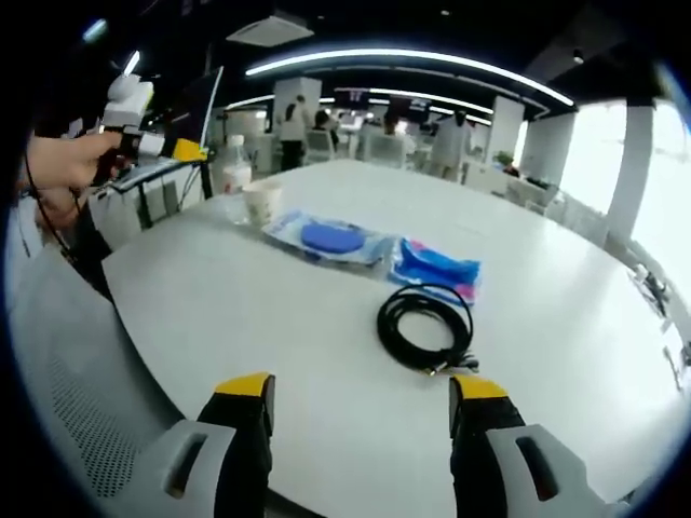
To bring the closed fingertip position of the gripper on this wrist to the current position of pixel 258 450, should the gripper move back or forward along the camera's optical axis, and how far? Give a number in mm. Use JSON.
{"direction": "back", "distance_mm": 73}

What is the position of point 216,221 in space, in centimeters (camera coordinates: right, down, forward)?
(-30.7, -10.3, 42.3)

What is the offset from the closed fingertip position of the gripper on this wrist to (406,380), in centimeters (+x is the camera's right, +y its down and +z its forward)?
(3.4, 4.7, 6.1)

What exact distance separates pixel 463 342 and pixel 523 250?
1.300 ft

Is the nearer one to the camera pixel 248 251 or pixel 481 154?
pixel 248 251

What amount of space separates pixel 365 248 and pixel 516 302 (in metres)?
0.259

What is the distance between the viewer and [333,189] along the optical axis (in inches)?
24.95

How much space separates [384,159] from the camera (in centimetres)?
245.4

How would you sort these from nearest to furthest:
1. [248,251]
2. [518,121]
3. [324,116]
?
[248,251], [324,116], [518,121]

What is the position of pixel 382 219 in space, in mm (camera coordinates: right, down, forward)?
(55, -105, 479)

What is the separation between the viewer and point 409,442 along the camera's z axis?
138mm

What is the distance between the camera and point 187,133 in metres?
0.413

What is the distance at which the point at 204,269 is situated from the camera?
290mm

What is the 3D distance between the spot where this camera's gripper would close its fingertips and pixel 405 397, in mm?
80

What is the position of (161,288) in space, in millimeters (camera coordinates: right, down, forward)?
(-285, 29, 241)

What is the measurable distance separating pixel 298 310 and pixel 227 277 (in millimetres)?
123

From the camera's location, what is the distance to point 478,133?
417.9cm

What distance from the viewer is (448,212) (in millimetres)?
582

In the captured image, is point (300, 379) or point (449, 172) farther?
point (449, 172)

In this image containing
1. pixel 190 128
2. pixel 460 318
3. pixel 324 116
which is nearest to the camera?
pixel 460 318

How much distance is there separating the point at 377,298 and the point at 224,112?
5.728 meters

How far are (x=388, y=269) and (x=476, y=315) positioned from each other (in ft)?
0.449

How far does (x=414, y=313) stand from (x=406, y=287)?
0.034m

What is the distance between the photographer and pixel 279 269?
0.307 m

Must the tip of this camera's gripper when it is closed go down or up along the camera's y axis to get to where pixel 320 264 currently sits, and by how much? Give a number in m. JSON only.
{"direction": "up", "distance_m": 0.061}

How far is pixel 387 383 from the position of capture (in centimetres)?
18.5

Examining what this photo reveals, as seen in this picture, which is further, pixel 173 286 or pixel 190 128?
pixel 190 128
